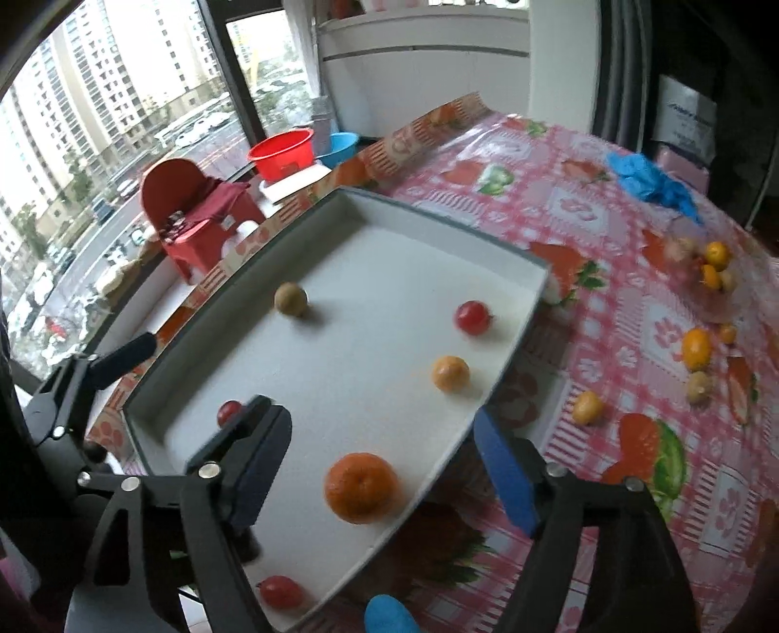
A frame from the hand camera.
Q: Select the object that is smaller in real life: the small yellow-orange fruit at pixel (x=451, y=374) or the large orange at pixel (x=361, y=487).
A: The small yellow-orange fruit.
Q: Suppose the brown-green round fruit at pixel (x=291, y=300) doesn't move. Would the large orange at pixel (x=361, y=487) have to travel farther from the camera or closer to the camera to reach it?
A: Farther.
Q: which way does the small yellow-orange fruit at pixel (x=451, y=374) need to move to get to the brown-green round fruit at pixel (x=291, y=300)? left or right?
A: Left.
Q: Does the large orange at pixel (x=361, y=487) need to move down or up in the image so that it reaches the brown-green round fruit at pixel (x=291, y=300)?
A: Up.
Q: Down or up in the picture: which way must the small yellow-orange fruit at pixel (x=451, y=374) go to end up at the large orange at pixel (x=361, y=487)?
A: Down.
